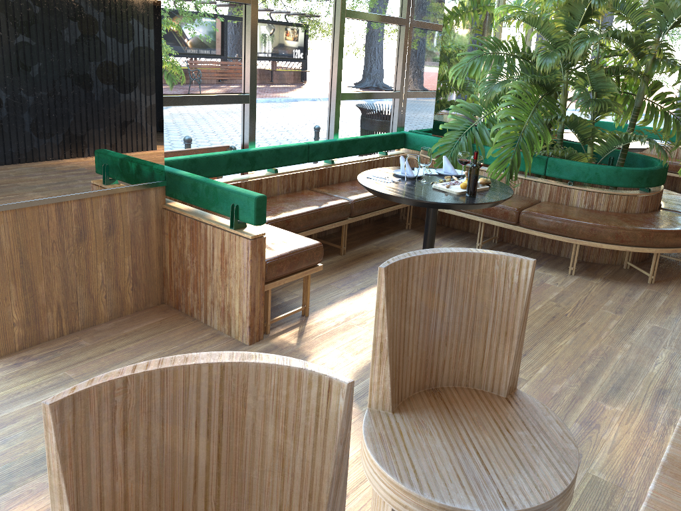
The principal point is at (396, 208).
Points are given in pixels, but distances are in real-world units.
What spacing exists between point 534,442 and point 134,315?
109 inches

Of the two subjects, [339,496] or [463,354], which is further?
[463,354]

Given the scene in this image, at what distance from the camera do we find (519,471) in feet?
4.53

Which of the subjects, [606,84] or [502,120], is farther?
[502,120]

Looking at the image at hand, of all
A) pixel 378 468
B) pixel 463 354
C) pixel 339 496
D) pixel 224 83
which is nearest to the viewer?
pixel 339 496

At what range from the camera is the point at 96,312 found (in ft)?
10.9

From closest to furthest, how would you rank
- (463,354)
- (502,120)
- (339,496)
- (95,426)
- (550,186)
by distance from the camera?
1. (95,426)
2. (339,496)
3. (463,354)
4. (550,186)
5. (502,120)

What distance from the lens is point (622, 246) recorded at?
4.53 meters

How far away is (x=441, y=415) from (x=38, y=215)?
2412mm

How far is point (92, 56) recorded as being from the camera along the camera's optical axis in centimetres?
300

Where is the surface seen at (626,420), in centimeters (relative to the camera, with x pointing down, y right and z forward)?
(103, 112, 286)

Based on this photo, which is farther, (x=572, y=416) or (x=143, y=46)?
(x=143, y=46)

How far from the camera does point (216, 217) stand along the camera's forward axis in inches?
132

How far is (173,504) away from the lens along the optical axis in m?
1.01

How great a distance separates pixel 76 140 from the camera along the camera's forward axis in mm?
3025

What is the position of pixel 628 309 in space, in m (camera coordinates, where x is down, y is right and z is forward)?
(0.72, 1.64, 4.17)

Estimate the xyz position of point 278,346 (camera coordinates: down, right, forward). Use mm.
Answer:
(765, -652, 3275)

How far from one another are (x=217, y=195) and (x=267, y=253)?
424 millimetres

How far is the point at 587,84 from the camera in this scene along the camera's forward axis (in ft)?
18.0

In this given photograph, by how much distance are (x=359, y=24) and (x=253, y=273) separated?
2930mm

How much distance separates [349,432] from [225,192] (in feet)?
7.92

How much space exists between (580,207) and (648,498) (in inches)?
170

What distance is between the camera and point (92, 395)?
0.89 metres
